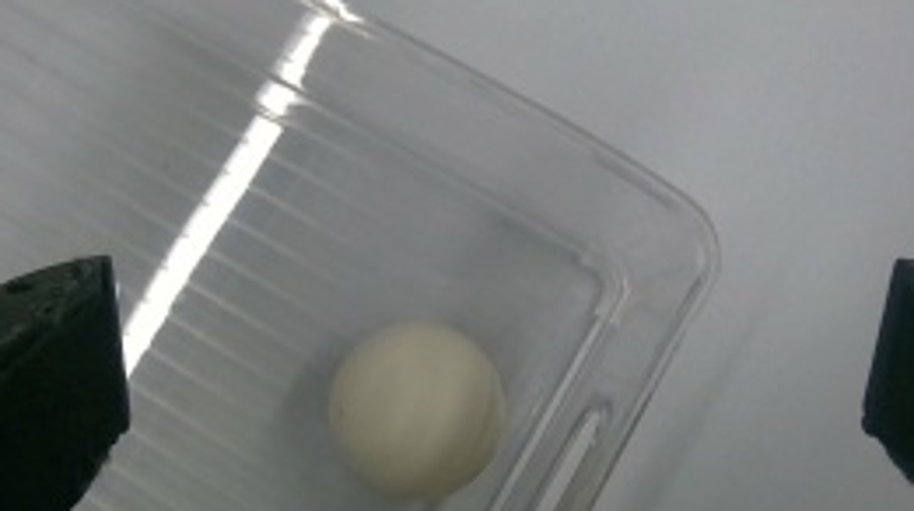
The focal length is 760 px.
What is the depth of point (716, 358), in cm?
20.5
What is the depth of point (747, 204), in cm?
20.8
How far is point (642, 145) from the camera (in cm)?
21.2
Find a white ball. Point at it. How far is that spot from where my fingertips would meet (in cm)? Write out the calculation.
Where the fingertips would meet: pixel (492, 285), depth ≈ 11.4 cm
White ball: pixel (414, 407), depth ≈ 19.8 cm
Forward = object depth - fingertip depth = 19.8 - 11.4 = 8.4 cm
Right of the fingertips ≈ -1.3 cm
Down from the fingertips ≈ 3.8 cm
Total distance = √(forward² + right² + down²) = √(8.4² + (-1.3)² + 3.8²) = 9.3 cm
